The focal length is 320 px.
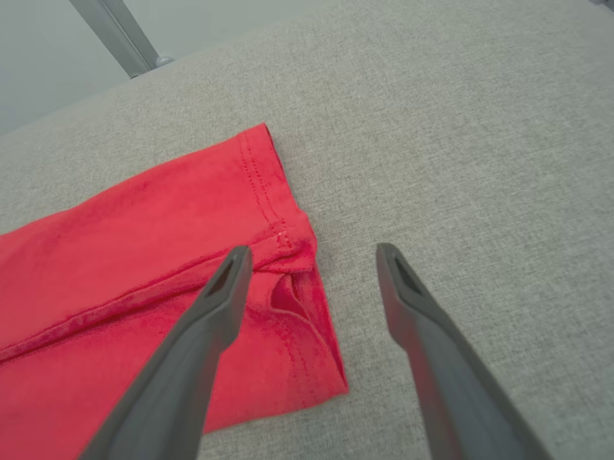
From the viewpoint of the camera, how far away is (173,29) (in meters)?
0.557

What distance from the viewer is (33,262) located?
0.568 ft

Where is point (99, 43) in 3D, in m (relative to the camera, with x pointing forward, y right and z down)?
(0.540, -0.369, -0.332)

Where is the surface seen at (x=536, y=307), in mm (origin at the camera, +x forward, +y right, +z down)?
(128, 94, 32)

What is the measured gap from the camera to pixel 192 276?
0.489 ft

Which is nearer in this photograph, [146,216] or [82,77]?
[146,216]

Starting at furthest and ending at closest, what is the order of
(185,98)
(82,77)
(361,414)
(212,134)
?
(82,77), (185,98), (212,134), (361,414)

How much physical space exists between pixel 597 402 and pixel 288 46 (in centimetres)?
29.3

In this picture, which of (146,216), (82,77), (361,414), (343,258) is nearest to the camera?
(361,414)

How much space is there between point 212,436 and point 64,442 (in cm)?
7.2

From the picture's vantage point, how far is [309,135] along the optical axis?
20.1 cm

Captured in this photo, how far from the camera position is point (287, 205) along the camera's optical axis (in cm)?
16.0

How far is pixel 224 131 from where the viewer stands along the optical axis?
220 mm

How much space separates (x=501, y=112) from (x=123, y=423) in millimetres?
218

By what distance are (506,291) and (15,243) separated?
26.7 centimetres

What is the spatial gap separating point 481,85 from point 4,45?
2.409 feet

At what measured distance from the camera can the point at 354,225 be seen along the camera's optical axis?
0.162 metres

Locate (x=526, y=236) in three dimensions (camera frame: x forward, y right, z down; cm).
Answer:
(14.3, 10.0, 0.3)

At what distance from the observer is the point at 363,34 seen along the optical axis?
0.250 meters

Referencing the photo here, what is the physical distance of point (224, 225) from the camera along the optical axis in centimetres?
16.1

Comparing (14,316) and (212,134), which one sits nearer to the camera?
(14,316)

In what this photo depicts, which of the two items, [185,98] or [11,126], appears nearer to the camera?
[185,98]

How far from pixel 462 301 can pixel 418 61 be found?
6.65 inches
